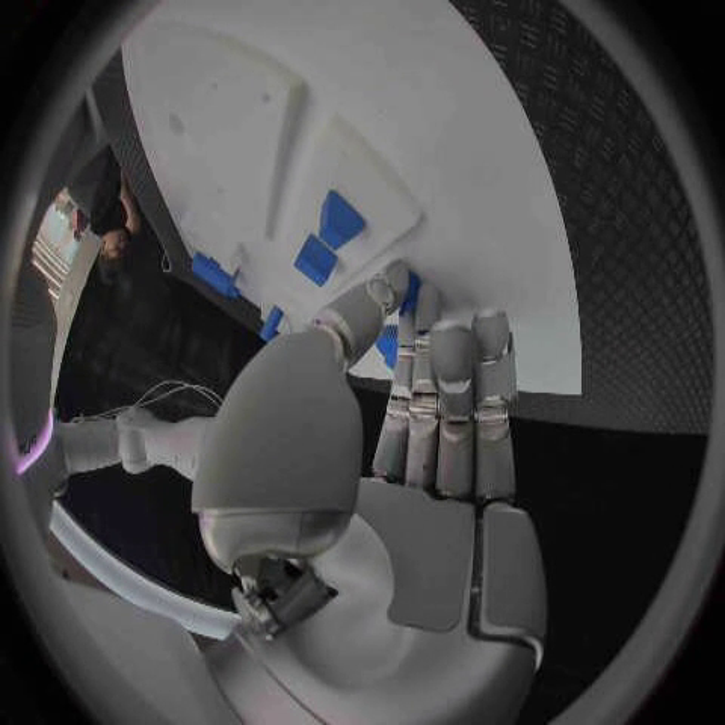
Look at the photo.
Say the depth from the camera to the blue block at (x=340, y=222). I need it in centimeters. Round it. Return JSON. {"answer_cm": 8}
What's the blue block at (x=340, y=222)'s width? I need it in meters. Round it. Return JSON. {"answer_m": 0.02}
